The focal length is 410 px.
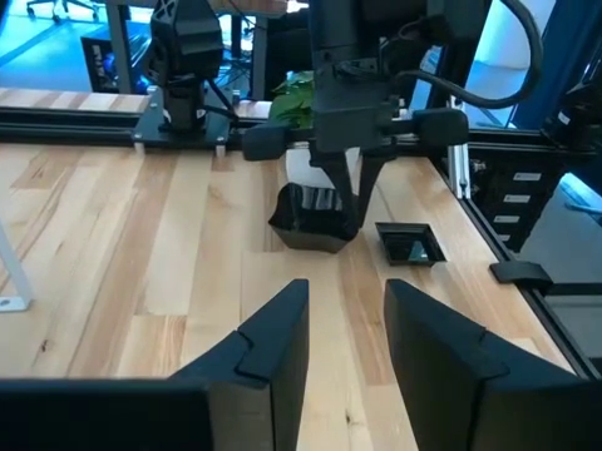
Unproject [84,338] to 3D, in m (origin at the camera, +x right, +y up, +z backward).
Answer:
(-0.168, -0.088, -0.318)

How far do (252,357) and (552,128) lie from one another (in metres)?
0.747

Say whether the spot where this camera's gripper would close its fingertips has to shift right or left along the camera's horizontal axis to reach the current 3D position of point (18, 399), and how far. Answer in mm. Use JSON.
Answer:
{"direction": "left", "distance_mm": 38}

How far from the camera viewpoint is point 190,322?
33.8cm

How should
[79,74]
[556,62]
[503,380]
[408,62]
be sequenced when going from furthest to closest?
[79,74], [556,62], [408,62], [503,380]

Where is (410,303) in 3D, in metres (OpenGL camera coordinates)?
(0.024, -0.017, -0.088)

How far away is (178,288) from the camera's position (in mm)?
367

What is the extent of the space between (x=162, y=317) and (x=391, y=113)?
0.243 meters

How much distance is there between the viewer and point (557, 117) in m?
0.642

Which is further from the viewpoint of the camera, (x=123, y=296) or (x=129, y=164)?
(x=129, y=164)

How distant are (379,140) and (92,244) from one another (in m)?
0.295

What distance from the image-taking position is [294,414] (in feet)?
0.263

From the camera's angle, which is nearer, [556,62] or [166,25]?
[166,25]

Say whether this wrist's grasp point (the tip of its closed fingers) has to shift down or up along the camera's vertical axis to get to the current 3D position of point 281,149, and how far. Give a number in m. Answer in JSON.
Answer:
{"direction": "up", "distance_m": 0.086}

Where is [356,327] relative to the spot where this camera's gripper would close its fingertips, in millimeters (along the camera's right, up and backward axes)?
(35, -68, -238)

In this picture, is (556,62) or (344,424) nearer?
(344,424)

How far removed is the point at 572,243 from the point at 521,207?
5.333 ft

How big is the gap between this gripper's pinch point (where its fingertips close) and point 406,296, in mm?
20

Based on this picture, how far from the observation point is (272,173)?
0.540m

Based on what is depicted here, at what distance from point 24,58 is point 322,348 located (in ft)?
12.703

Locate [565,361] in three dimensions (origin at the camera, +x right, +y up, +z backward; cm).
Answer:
(22.5, -11.6, -33.5)

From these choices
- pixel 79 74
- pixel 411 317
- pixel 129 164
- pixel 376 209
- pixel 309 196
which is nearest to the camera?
pixel 411 317

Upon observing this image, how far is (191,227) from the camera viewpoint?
43.7 cm

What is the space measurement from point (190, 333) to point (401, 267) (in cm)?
21.6

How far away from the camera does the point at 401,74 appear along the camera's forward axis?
322mm

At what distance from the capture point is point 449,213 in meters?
0.502

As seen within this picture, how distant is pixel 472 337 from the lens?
0.231 ft
